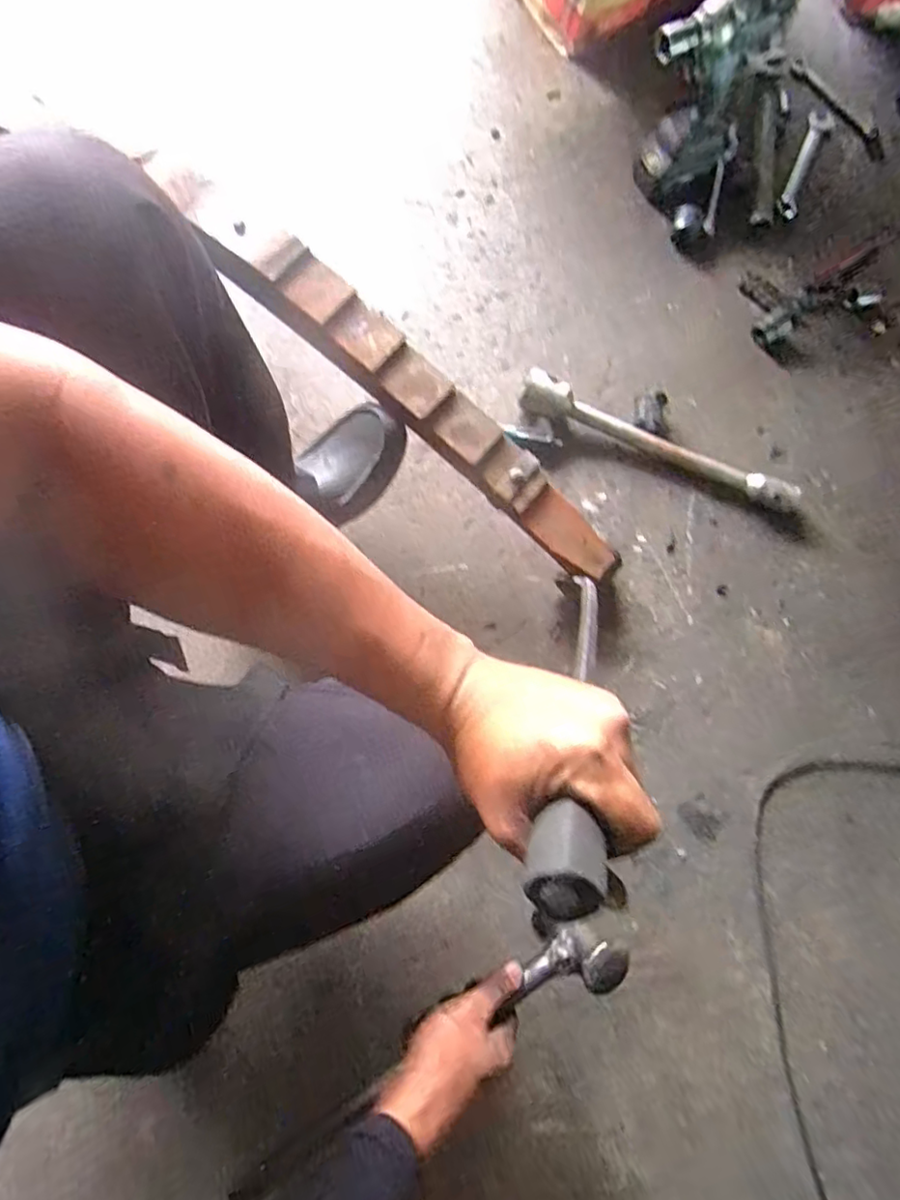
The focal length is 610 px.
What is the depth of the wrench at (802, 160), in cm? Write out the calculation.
Edges: (826, 113), (785, 222)
Real size across the view ≈ 19.1 cm
Size in the image = √((826 - 785)² + (222 - 113)²) = 116 px
Distance = focal length × real size / size in the image = 610 × 19.1 / 116 = 100.4 cm
